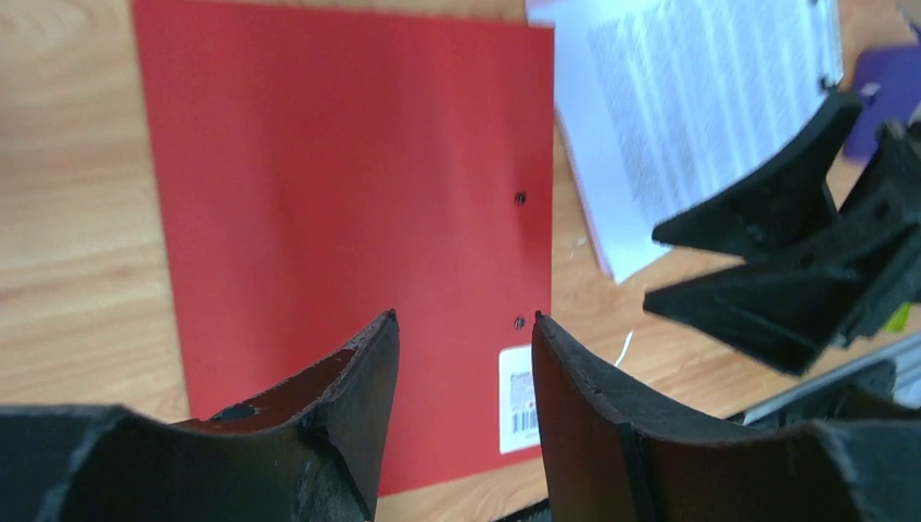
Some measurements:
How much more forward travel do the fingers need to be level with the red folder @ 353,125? roughly 161 mm
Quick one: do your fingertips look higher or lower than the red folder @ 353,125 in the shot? lower
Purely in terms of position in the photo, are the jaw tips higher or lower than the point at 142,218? lower
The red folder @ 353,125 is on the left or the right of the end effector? left
